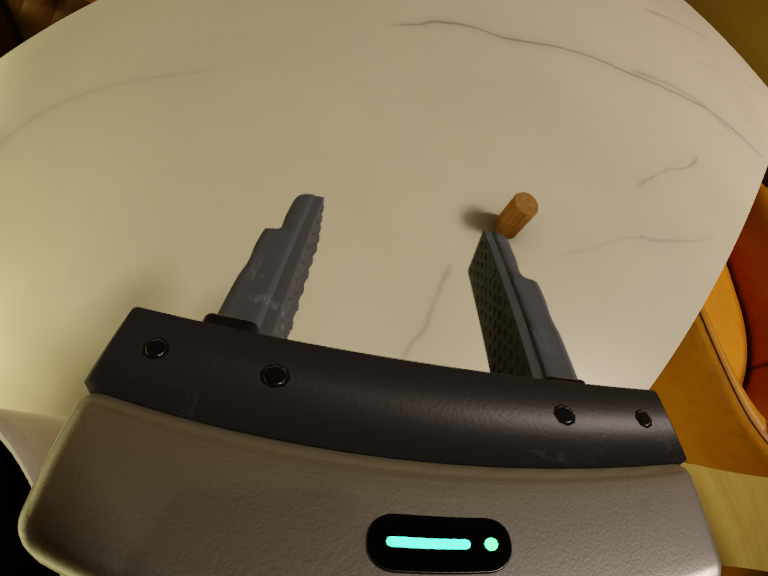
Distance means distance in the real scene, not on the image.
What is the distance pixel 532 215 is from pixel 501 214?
31 mm

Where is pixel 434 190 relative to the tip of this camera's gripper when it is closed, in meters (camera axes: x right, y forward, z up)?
(0.038, 0.190, 0.065)

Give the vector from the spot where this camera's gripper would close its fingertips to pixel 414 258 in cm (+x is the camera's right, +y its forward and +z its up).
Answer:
(1.8, 16.4, 0.3)

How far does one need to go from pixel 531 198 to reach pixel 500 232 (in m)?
0.042

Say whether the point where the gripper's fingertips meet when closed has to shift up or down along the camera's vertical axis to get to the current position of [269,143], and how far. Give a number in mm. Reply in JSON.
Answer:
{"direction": "up", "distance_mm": 109}

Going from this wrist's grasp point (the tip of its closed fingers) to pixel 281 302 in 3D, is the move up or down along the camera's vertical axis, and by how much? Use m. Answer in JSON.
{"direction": "down", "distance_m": 0.024}

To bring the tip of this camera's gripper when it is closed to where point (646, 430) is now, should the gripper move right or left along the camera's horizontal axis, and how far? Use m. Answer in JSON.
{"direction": "right", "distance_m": 0.046}

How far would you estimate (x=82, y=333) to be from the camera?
25.1 cm

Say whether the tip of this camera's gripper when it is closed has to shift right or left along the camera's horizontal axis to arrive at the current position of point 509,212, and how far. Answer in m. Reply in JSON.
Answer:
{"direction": "right", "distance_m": 0.095}

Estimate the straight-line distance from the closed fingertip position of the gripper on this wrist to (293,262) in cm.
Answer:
5.6

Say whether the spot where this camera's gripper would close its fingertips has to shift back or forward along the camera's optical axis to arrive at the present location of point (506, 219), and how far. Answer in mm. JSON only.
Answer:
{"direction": "forward", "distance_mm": 162}

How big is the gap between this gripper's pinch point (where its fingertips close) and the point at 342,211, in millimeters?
178

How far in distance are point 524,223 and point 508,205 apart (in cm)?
2.0

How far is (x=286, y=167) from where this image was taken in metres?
0.326

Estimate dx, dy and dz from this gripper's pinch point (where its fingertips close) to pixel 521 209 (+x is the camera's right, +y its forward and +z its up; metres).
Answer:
(0.101, 0.144, 0.041)

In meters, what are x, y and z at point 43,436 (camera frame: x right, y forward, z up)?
(-0.155, 0.126, -0.068)

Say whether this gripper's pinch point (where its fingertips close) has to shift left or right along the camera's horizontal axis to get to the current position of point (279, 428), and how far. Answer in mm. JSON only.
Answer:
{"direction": "left", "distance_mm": 21}

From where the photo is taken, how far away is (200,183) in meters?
0.309

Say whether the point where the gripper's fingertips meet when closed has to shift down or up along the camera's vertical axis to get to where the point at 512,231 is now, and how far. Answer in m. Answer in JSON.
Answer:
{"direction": "up", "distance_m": 0.027}

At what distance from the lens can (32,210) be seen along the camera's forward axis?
0.274m
